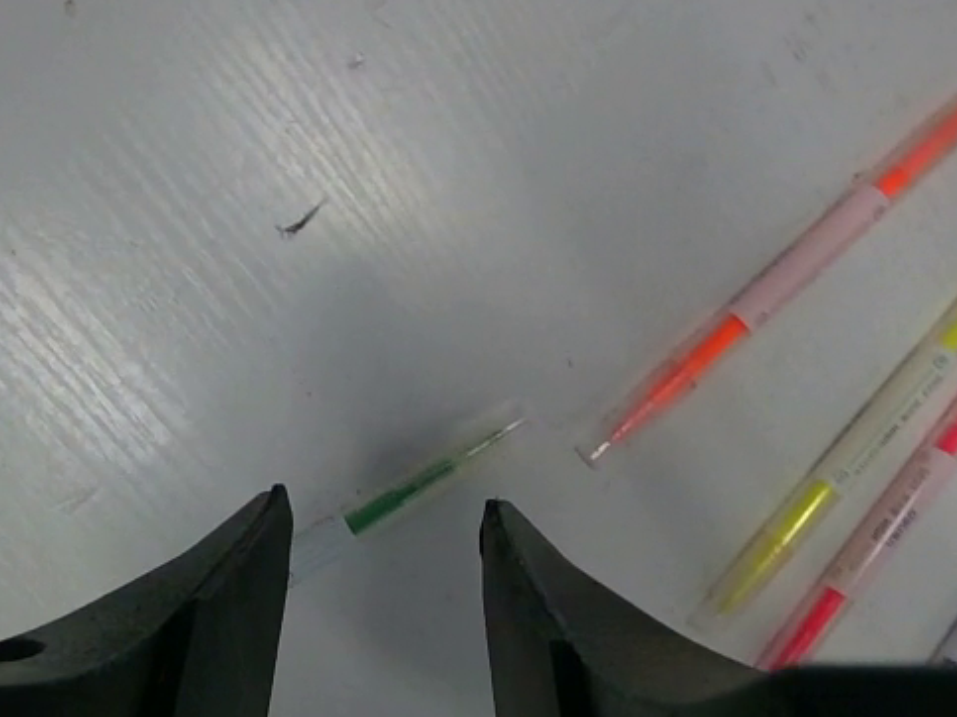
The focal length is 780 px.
How far does the yellow pen located at [924, 371] sit to either side of the jaws? [cm] Right: 14.8 cm.
How much left-right adjustment before the fingers are lined up with the orange pen located at [866, 203]? [cm] Right: 12.5 cm.
how much further does the gripper need to advance to be level with the yellow pen located at [924, 371]
[cm] About 6.9 cm.
